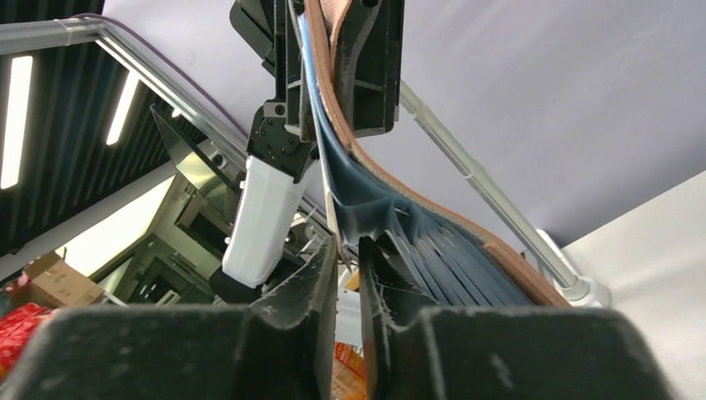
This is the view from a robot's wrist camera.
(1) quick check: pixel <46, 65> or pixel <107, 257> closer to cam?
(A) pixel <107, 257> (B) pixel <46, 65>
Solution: (B)
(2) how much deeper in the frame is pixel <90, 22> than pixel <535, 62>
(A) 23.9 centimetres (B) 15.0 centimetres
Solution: (B)
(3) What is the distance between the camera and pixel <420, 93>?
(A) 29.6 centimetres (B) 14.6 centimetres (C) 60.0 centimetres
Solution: (C)
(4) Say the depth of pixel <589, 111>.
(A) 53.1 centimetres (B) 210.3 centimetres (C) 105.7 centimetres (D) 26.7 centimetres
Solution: (A)
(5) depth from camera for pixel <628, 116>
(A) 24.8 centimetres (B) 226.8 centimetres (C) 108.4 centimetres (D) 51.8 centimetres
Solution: (D)
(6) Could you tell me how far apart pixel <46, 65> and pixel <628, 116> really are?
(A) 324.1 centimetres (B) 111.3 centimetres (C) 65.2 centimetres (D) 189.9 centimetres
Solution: (A)
